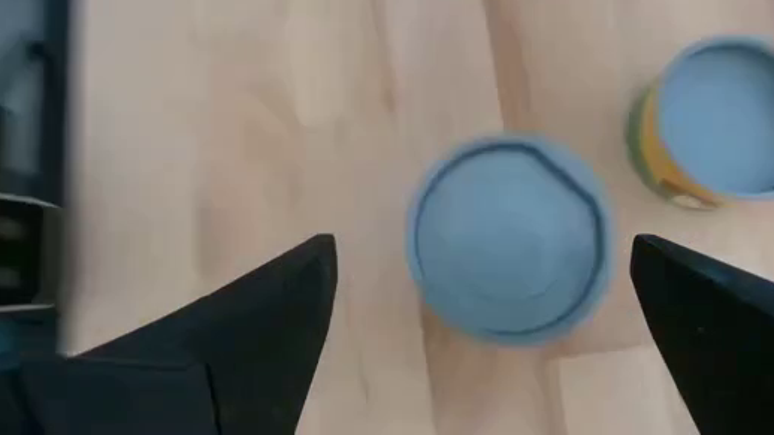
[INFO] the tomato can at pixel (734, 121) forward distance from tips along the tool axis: 0.08 m.
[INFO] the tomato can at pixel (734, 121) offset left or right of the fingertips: 0.10 m to the right.
